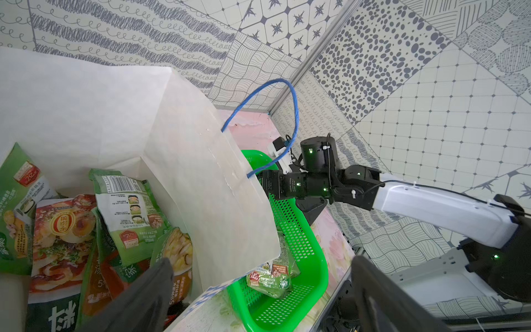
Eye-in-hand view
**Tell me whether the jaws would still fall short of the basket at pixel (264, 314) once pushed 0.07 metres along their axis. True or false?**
true

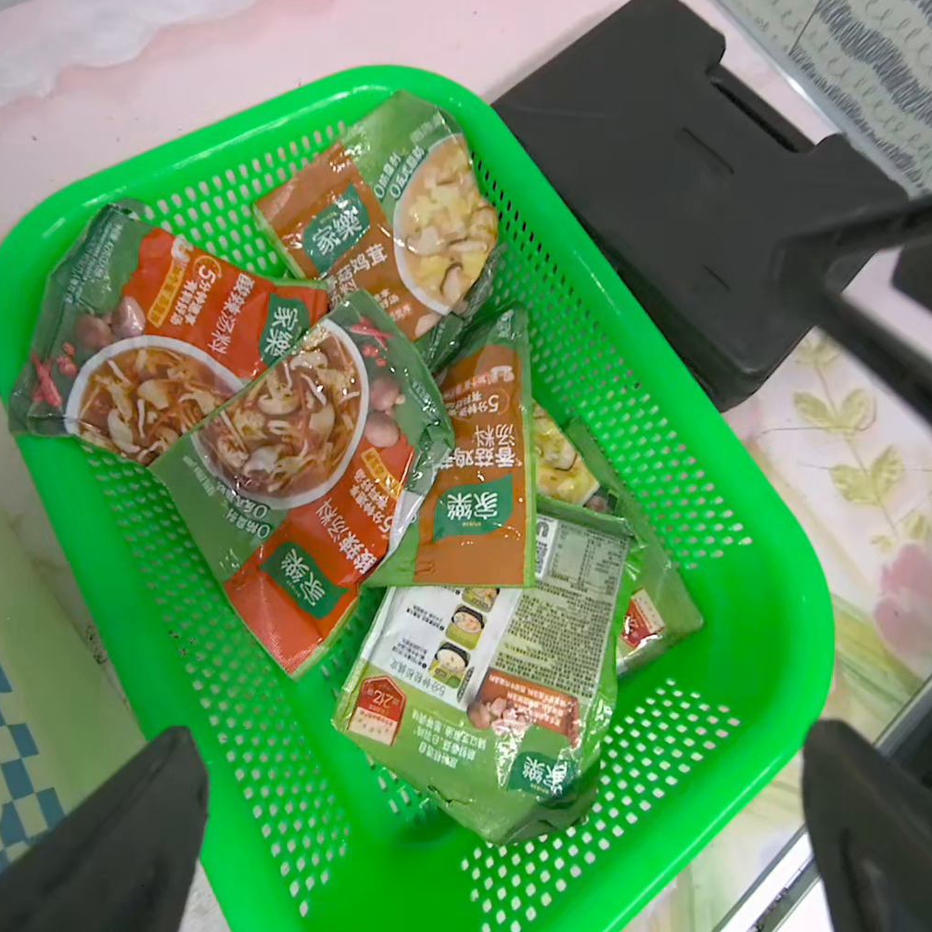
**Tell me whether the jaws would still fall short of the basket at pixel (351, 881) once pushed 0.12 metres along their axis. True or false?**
false

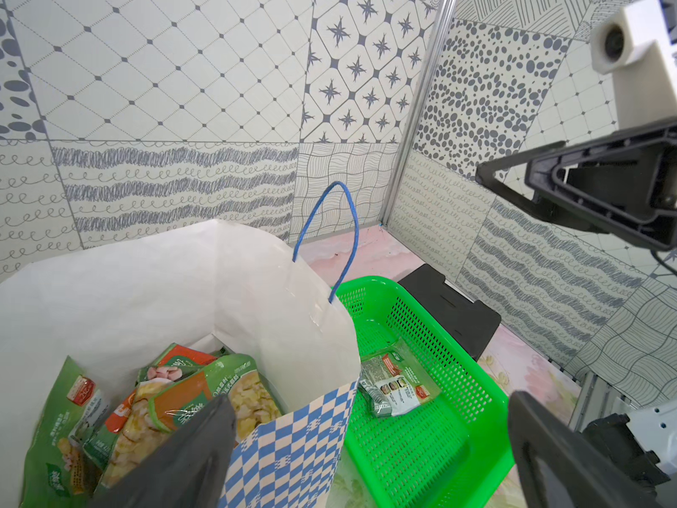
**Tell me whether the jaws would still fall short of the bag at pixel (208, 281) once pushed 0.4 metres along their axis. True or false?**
false

